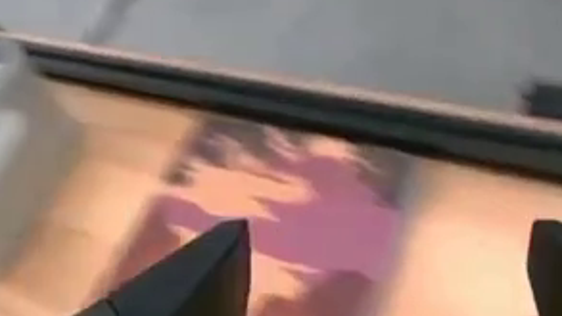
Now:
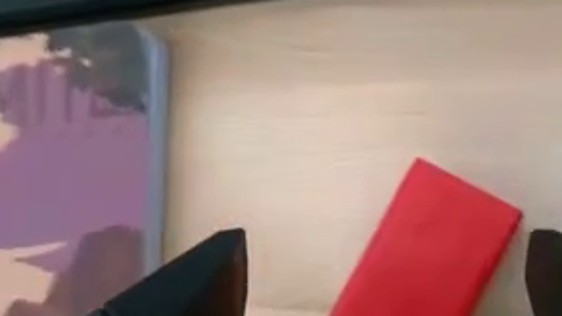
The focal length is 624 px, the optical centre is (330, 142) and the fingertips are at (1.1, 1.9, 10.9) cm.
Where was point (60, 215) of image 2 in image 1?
[322, 253]
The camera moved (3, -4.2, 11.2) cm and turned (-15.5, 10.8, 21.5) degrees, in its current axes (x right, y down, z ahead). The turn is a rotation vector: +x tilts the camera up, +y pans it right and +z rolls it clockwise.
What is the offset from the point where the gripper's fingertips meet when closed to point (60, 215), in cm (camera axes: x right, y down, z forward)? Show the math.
Match in image 1: (322, 253)
Lens distortion: small
Without the rotation = (322, 253) rotated by (15.5, -10.8, -21.5) degrees = (216, 104)
Disparity in x = 216 - 60 = 156 px
Pixels from centre = 216 - 330 = -114 px
Depth = (focal length × move right - pixels from centre × move ahead) / disparity = (624 × 3 - (-114) × 11.2) / 156 = (1872 - (-1276.8)) / 156 = 3148.8 / 156 = 20.2 cm
Right of the camera = (x - centre x) × depth / focal length = (60 - 330) × 20.2 / 624 = -8.7 cm
Down from the camera = (y - centre y) × depth / focal length = (215 - 142) × 20.2 / 624 = 2.4 cm
From the fingertips = (right, down, depth) - fingertips = (-8.7, 2.4, 20.2) - (1.1, 1.9, 10.9) = (-9.8, 0.5, 9.3) cm
Would closing now pinch that exact spot? no
